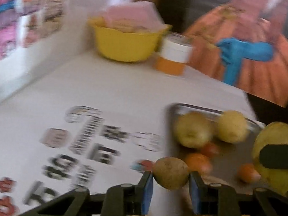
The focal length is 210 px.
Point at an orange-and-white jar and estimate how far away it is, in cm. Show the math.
Position in the image: (173, 55)
Endpoints: (159, 49), (188, 59)
Size in the image = √((188 − 159)² + (59 − 49)²) = 31 px
Real size ≈ 7.9 cm
Depth = focal length × real size / size in the image = 210 × 7.9 / 31 = 53.5 cm
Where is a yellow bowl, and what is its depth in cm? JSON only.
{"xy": [124, 43], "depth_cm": 46.3}
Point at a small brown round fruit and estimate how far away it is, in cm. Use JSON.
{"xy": [171, 170], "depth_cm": 14.8}
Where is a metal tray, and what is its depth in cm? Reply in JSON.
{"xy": [228, 149], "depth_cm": 34.7}
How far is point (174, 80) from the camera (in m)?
0.526
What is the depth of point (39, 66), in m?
0.339
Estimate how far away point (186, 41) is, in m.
0.502
